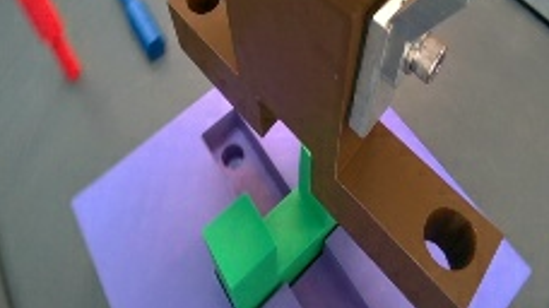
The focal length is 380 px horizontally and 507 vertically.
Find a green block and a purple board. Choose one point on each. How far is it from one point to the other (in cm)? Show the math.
Green block: at (241, 246), depth ≈ 20.3 cm
Purple board: at (140, 224), depth ≈ 26.6 cm
Gap across the image ≈ 7.8 cm
Depth gap = 26.6 - 20.3 = 6.3 cm
Total distance = sqrt(gap across the image^2 + depth gap^2) = sqrt(7.8^2 + 6.3^2) = 10.0 cm
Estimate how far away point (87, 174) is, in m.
0.35
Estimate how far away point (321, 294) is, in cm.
26.4
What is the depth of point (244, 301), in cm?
22.2
